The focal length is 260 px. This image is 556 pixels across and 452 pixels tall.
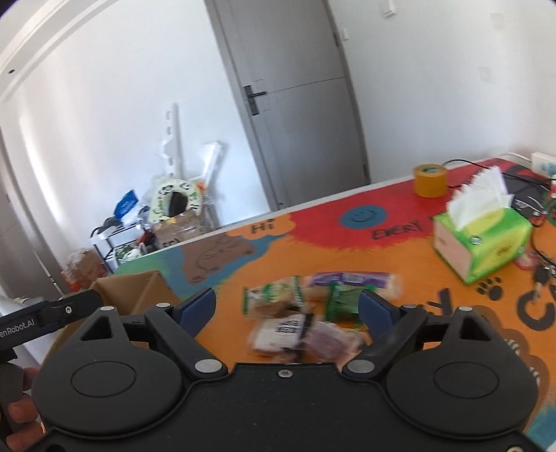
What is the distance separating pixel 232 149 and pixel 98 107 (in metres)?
1.242

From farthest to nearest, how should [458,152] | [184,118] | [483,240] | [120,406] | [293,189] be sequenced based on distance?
[293,189]
[184,118]
[458,152]
[483,240]
[120,406]

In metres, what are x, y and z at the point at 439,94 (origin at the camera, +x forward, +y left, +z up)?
(0.805, -0.621, 0.547)

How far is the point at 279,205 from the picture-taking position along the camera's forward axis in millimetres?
2120

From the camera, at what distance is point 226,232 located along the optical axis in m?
0.611

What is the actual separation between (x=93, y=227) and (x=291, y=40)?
94.05 inches

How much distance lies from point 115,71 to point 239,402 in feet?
7.572

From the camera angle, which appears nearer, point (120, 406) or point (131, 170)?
point (120, 406)

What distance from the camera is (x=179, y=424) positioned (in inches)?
1.45

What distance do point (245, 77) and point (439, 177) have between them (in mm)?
1638

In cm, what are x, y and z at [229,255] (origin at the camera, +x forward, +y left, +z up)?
(51.6, 11.2, -5.0)

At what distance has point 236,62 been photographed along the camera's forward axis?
1.562 meters

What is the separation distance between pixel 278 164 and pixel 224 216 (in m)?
0.614

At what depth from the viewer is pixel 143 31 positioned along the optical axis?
1320 mm

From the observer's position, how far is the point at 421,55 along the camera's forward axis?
79.3 cm

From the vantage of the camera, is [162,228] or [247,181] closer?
[162,228]

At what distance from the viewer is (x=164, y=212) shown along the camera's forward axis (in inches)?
66.99

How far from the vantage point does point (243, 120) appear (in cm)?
177.3

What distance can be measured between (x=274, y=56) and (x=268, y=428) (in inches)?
78.79

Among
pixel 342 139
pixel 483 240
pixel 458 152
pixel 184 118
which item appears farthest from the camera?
pixel 342 139

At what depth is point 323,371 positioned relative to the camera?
56 mm

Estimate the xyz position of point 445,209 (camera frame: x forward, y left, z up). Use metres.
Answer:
(0.436, -0.313, 0.040)
